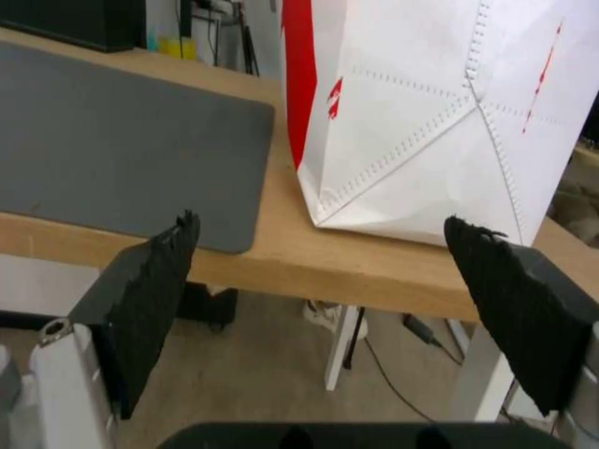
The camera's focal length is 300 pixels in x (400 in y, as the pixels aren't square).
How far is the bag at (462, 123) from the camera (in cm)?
23.0
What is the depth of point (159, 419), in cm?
90.1
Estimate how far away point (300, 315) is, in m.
1.33
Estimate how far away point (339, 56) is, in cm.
20.9
